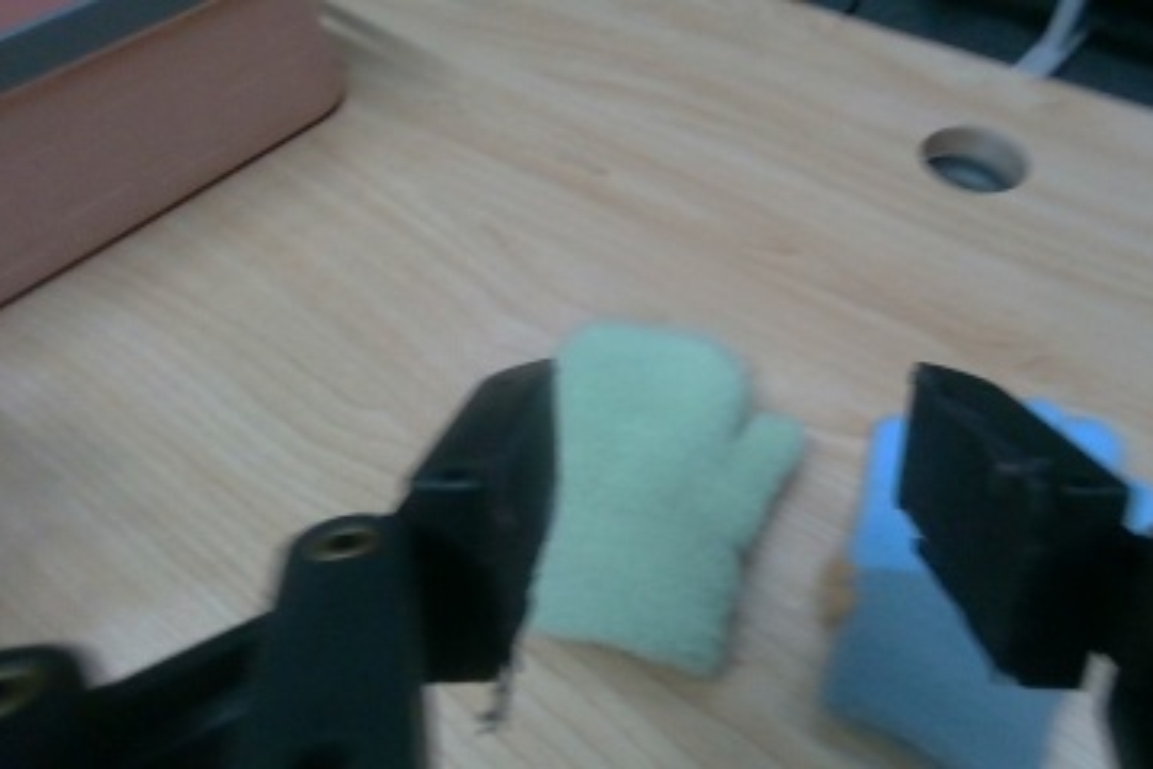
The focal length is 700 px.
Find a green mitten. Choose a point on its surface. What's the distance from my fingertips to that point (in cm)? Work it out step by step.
Where the fingertips would meet: pixel (716, 424), depth ≈ 11.2 cm
Green mitten: pixel (674, 459), depth ≈ 21.7 cm
Ahead = object depth - fingertip depth = 21.7 - 11.2 = 10.5 cm
Right of the fingertips ≈ -0.5 cm
Down from the fingertips ≈ 1.7 cm
Straight-line distance = sqrt(ahead^2 + right^2 + down^2) = sqrt(10.5^2 + (-0.5)^2 + 1.7^2) = 10.6 cm
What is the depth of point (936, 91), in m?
0.362
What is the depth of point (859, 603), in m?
0.199
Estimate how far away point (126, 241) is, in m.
0.305
